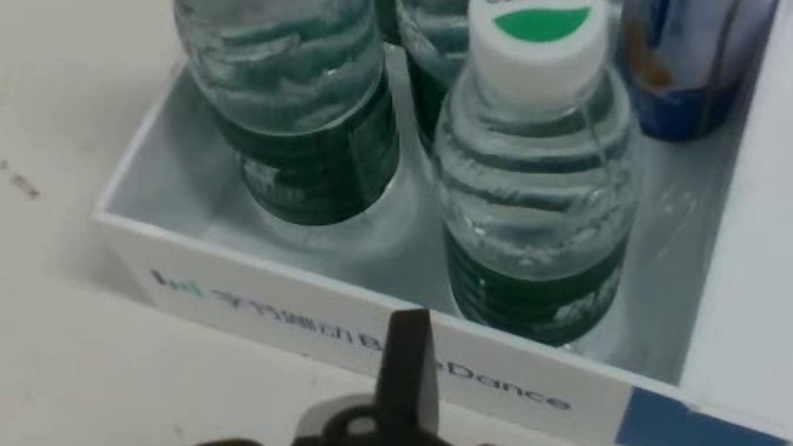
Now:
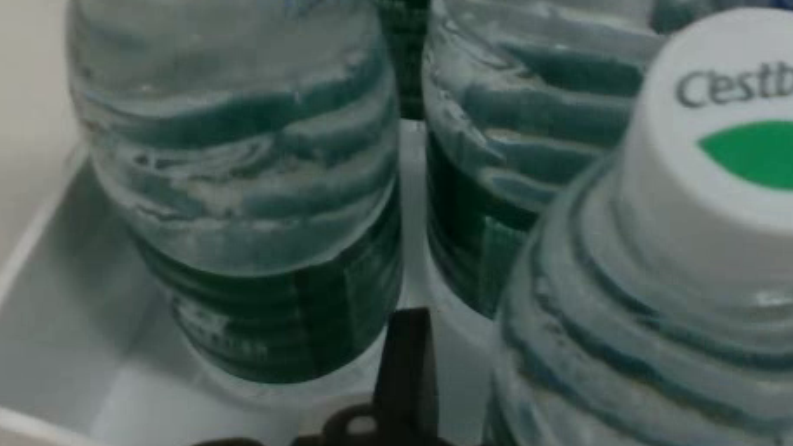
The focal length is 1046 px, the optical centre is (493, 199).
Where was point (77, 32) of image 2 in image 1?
out of view
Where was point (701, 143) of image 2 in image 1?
[496, 21]
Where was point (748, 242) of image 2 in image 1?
[520, 71]
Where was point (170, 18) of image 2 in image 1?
out of view
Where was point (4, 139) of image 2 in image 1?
[123, 72]
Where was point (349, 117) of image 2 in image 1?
[343, 30]
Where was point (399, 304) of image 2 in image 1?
[401, 178]
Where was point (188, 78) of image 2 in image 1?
[243, 5]
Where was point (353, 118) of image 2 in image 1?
[345, 32]
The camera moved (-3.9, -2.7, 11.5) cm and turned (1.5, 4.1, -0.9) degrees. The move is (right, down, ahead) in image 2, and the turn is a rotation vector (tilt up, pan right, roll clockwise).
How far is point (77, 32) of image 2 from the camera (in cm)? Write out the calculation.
In image 1: out of view, so can't triangulate
Depth ~ 16.9 cm
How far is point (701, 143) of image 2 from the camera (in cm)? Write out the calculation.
In image 1: (496, 21)
Lens distortion: small
With the camera's turn undone = (496, 21) rotated by (-1.5, -4.1, 0.9) degrees = (424, 48)
Parallax in x = 424 - 701 = -277 px
Pixels from centre = 424 - 493 = -69 px
Depth = (focal length * move right - pixels from centre * move ahead) / parallax = (1046 * (-3.9) - (-69) * 11.5) / (-277) = (-4079.4 - (-793.5)) / (-277) = -3285.9 / (-277) = 11.9 cm
